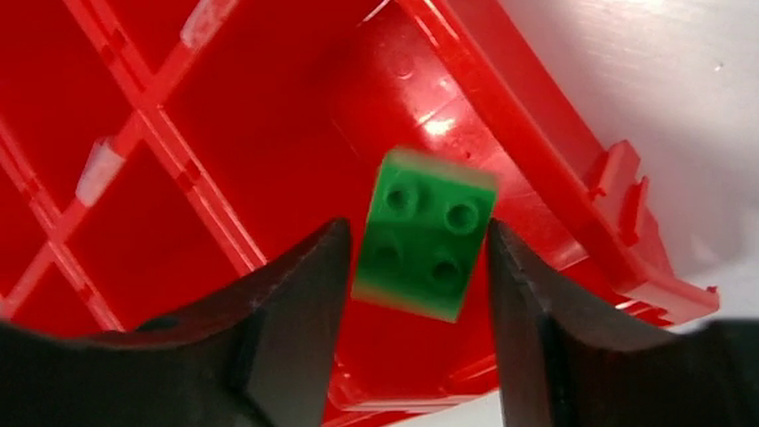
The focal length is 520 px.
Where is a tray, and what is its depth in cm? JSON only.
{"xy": [201, 116], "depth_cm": 19.4}
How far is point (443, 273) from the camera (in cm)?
14.2
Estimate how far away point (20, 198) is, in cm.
35.9
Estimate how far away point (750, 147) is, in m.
0.178
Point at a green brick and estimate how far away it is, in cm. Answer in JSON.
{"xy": [425, 231], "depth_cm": 13.9}
